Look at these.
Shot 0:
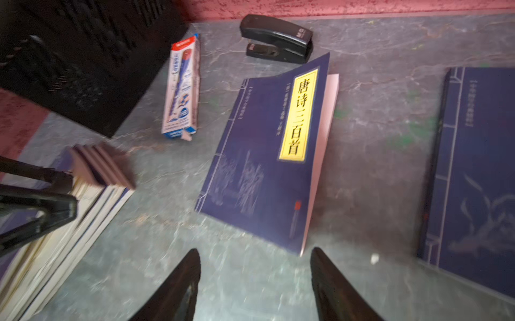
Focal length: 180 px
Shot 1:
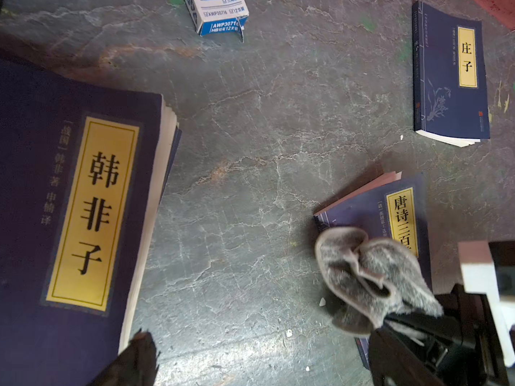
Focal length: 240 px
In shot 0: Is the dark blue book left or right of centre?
right
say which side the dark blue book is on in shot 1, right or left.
right
